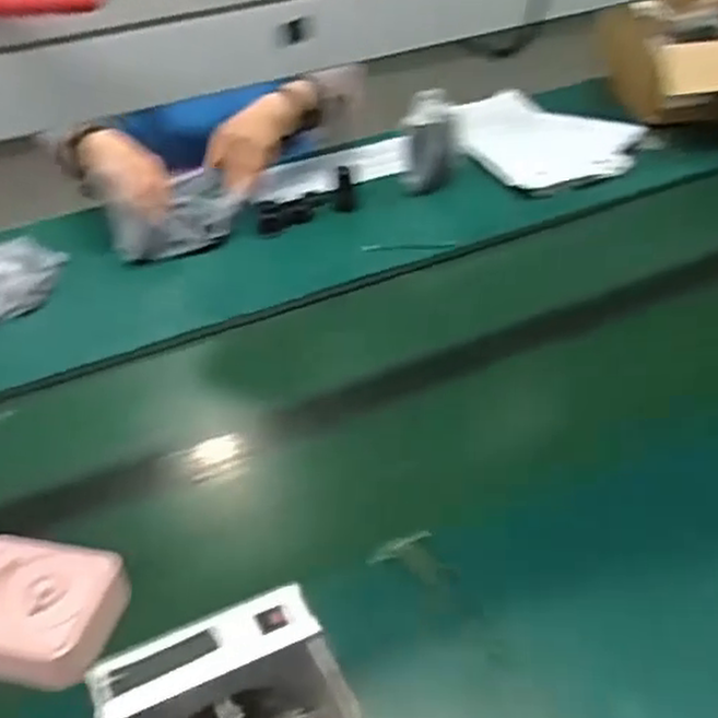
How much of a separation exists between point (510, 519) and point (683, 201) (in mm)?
719

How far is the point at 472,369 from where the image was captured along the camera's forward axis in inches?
35.59

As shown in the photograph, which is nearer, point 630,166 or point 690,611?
point 690,611

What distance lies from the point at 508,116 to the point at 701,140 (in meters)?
0.303

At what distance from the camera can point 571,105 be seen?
4.514ft

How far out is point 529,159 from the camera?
49.62 inches

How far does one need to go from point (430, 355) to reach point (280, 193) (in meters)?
0.399

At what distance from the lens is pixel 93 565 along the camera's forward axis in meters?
0.631

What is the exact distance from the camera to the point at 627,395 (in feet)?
2.621

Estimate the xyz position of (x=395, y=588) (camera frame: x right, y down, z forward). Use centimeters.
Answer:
(2.9, 18.7, 65.2)

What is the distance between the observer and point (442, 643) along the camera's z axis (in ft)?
2.006

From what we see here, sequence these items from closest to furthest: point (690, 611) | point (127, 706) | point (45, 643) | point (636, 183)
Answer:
point (127, 706) → point (45, 643) → point (690, 611) → point (636, 183)

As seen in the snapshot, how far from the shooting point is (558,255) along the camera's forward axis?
1.358 m

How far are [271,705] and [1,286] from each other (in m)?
0.721

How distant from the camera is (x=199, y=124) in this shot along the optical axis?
1.230m

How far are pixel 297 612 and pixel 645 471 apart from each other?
1.446 feet

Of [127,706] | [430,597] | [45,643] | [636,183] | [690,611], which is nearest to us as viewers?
[127,706]

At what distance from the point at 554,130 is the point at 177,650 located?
1095mm

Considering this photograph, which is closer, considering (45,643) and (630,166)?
(45,643)

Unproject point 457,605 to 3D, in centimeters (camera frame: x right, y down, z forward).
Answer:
(7.5, 18.9, 61.4)

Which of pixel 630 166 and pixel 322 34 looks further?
pixel 630 166

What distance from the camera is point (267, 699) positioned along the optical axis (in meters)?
0.477

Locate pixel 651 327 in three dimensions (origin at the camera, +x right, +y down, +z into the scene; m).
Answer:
(0.286, -0.031, 0.798)
